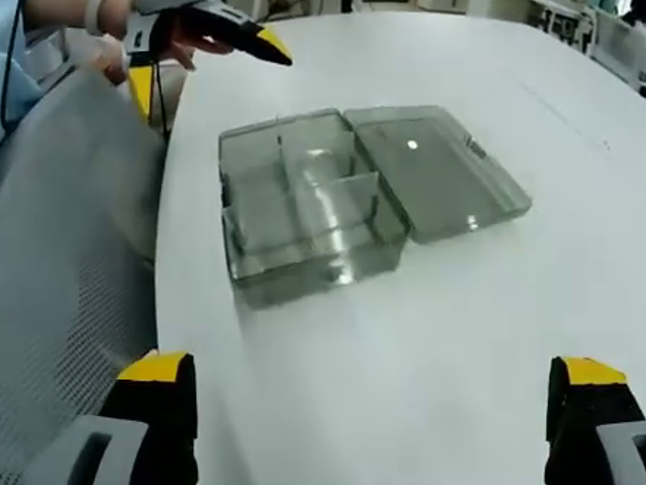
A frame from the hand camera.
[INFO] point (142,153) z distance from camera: 31.0cm
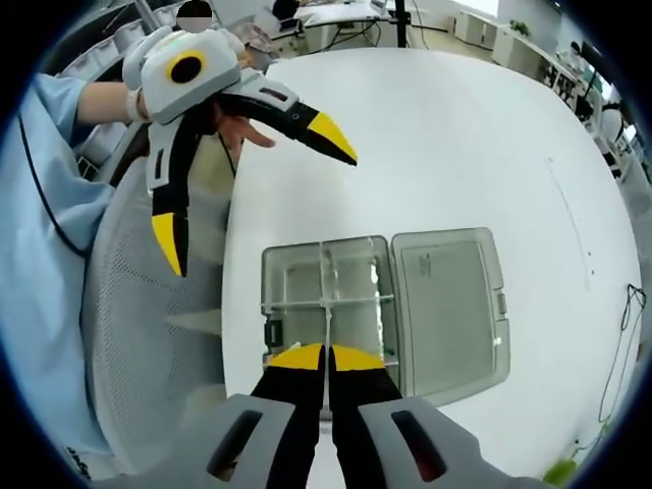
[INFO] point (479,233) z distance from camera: 18.0cm
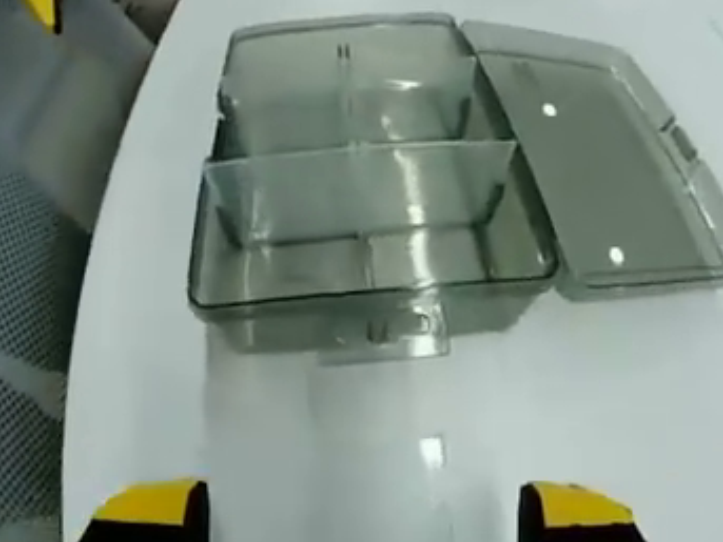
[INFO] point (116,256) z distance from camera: 19.1cm
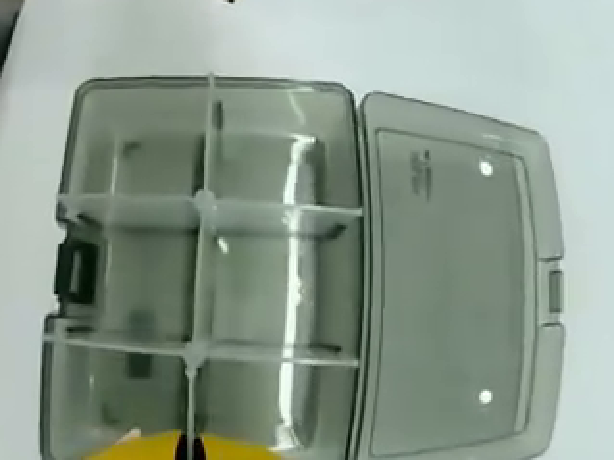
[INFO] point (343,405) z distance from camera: 14.9cm
